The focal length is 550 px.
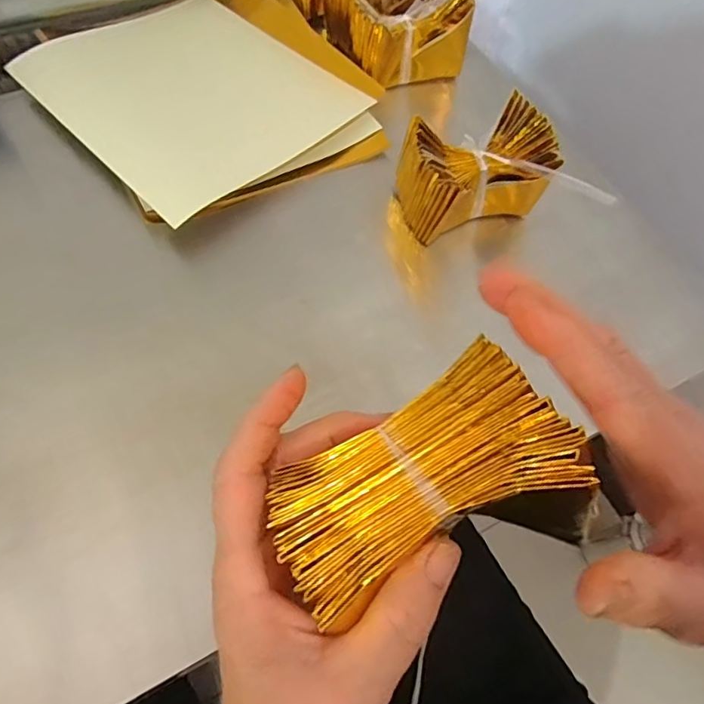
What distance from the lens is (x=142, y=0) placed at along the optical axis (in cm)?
53.5

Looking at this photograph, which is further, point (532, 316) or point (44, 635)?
point (44, 635)

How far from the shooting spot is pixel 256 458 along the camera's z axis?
208 millimetres

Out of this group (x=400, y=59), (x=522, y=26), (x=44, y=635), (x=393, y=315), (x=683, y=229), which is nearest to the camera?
(x=44, y=635)

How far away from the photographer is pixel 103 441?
0.350m

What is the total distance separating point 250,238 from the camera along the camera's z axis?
0.436 meters

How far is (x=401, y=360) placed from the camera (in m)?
0.403

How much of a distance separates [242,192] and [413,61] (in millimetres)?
210

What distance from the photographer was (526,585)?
1.852 ft

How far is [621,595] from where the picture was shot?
156 millimetres

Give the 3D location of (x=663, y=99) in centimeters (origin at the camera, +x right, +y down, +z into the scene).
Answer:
(36.3, -29.5, 63.2)

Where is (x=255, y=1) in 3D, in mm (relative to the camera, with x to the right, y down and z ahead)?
(-99, -356, 549)

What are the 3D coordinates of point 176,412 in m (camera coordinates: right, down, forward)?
(-0.115, 0.039, 0.364)

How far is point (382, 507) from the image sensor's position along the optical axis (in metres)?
0.182

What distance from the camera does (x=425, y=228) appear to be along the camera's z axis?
416 mm

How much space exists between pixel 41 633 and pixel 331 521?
21.4 cm

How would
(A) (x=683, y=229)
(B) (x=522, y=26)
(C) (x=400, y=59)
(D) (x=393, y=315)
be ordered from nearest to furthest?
(D) (x=393, y=315) < (C) (x=400, y=59) < (A) (x=683, y=229) < (B) (x=522, y=26)

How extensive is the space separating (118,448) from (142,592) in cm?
8.7

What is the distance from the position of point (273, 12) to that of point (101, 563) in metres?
0.513

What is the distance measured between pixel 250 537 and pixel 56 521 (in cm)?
19.1

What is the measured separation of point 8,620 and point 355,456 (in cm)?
23.5

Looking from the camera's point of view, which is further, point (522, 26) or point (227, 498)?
point (522, 26)

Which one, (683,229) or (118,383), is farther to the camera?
(683,229)
